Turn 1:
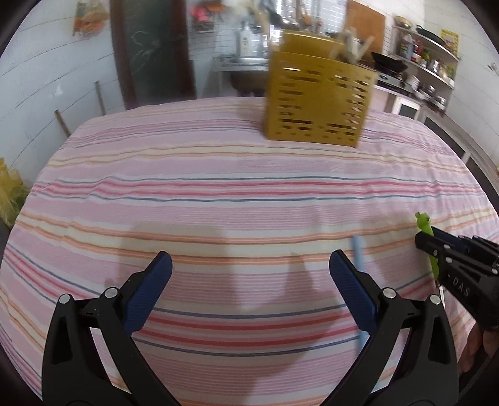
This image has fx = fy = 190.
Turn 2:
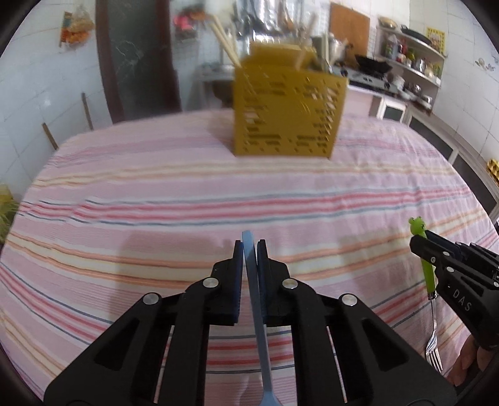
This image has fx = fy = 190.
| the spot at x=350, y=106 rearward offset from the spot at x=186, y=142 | 73.5 cm |
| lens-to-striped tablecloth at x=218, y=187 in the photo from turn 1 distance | 19.6 cm |
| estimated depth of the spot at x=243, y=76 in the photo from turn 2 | 19.2 cm |
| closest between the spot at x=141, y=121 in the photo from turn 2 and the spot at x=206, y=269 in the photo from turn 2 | The spot at x=206, y=269 in the photo from turn 2 |
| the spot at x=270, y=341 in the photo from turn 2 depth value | 11.2 cm |
